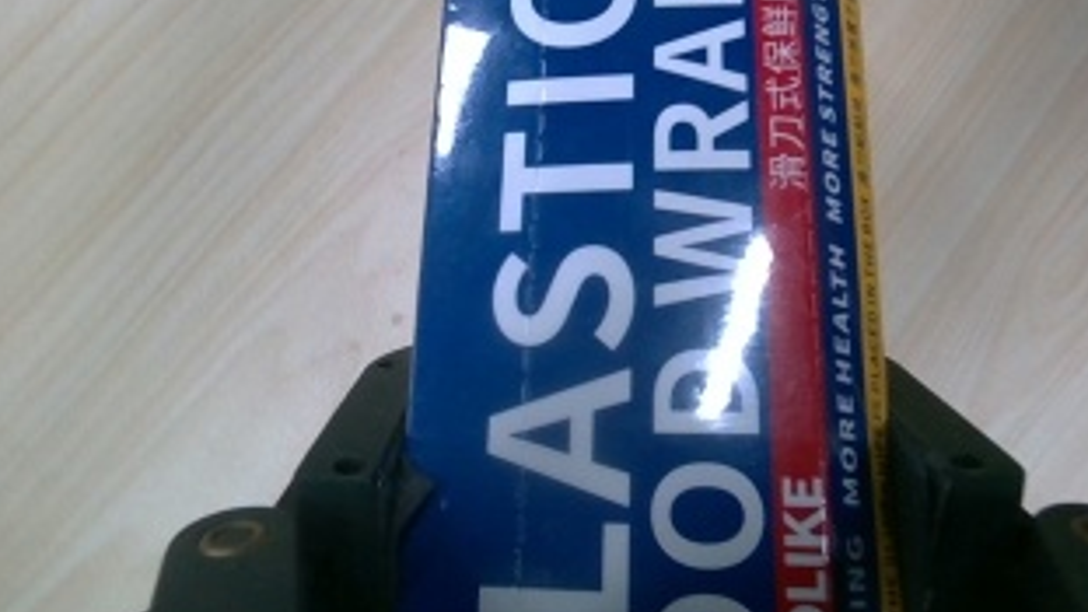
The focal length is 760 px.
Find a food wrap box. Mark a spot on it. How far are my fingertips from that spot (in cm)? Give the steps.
Where the fingertips would meet: at (617, 400), depth: about 11.4 cm
Food wrap box: at (648, 599), depth: about 7.5 cm
Forward = object depth - fingertip depth = 7.5 - 11.4 = -3.9 cm
Right of the fingertips: about 0.0 cm
Down from the fingertips: about 1.7 cm
Distance = sqrt(forward^2 + right^2 + down^2) = sqrt((-3.9)^2 + 0.0^2 + 1.7^2) = 4.3 cm
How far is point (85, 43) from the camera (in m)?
0.228
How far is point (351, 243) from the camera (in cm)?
22.9
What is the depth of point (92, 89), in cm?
22.7
